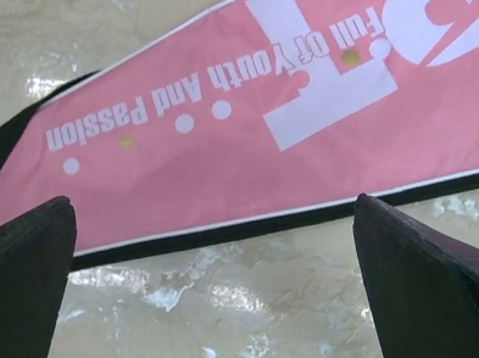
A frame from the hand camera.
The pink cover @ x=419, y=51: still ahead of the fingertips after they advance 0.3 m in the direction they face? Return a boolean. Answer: False
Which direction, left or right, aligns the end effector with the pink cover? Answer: Right
